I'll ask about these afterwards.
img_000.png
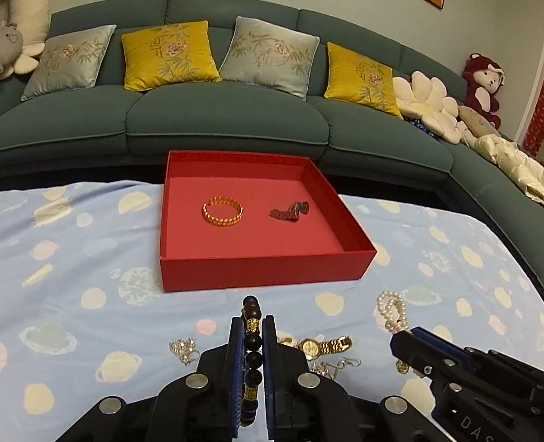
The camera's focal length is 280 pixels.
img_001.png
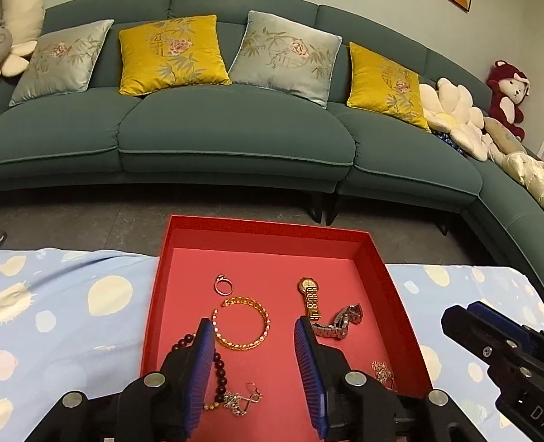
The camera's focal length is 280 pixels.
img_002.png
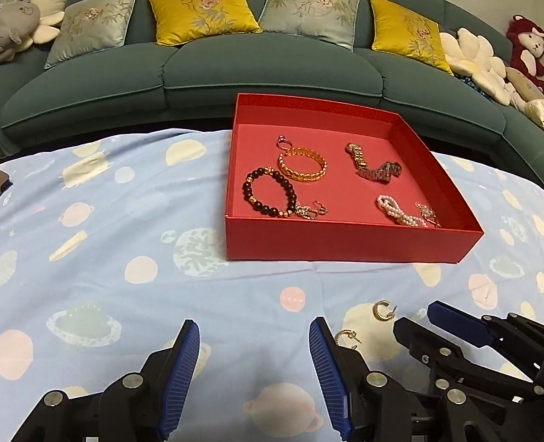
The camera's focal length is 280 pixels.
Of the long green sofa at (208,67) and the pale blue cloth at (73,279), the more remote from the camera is the long green sofa.
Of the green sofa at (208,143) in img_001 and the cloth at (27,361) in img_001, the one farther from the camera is the green sofa.
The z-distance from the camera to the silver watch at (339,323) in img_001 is 26.8 cm.
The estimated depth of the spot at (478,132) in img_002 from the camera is 88.7 cm.
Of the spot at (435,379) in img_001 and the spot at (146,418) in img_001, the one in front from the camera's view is the spot at (146,418) in img_001.
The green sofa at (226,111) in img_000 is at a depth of 87.6 cm.
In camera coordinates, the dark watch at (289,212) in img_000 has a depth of 40.1 cm.
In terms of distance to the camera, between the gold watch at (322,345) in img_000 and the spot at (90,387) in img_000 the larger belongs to the gold watch at (322,345) in img_000.
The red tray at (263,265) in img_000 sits 27.2 cm from the camera.
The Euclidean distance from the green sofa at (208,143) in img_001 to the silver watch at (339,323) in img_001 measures 59.5 cm.
